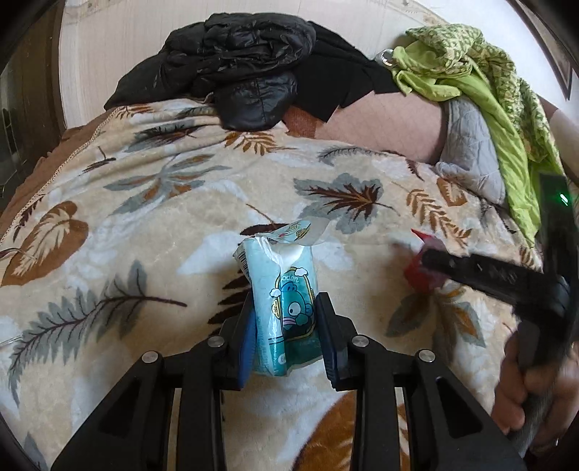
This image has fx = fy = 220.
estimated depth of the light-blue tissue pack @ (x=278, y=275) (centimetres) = 10.9
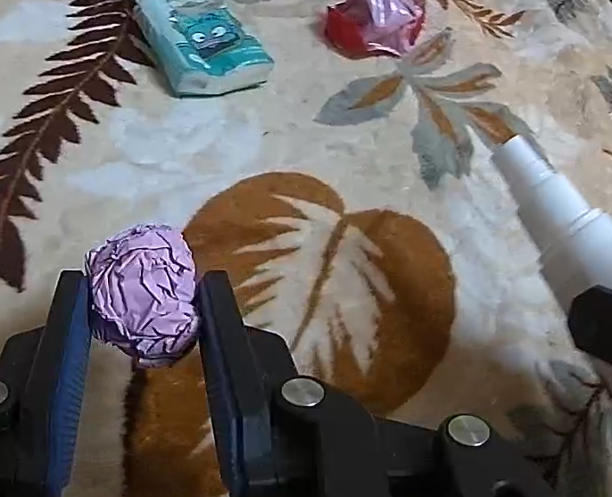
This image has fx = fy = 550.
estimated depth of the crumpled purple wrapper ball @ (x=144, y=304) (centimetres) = 10.8
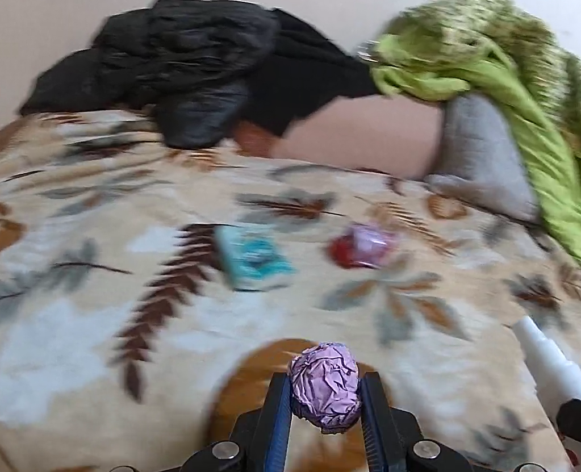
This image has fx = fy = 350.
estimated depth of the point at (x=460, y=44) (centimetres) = 67.2
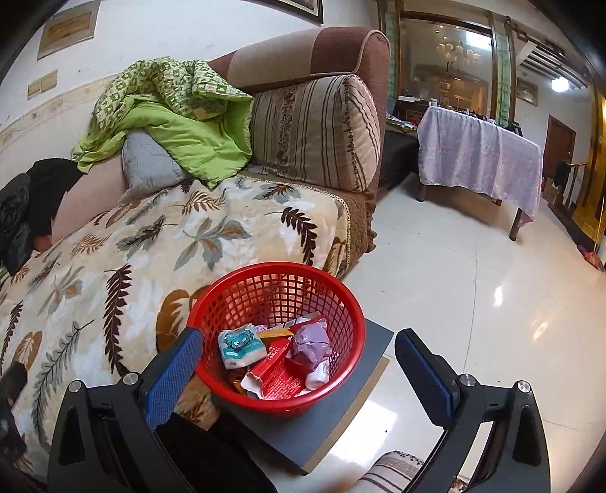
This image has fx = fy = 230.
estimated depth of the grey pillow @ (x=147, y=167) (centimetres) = 61.2
